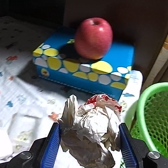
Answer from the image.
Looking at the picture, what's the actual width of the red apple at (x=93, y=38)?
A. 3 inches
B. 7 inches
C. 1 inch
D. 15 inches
A
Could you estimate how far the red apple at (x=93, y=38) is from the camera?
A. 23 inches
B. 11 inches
B
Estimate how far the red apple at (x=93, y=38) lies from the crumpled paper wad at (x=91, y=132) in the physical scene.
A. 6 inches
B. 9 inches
B
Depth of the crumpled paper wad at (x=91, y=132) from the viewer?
4 inches
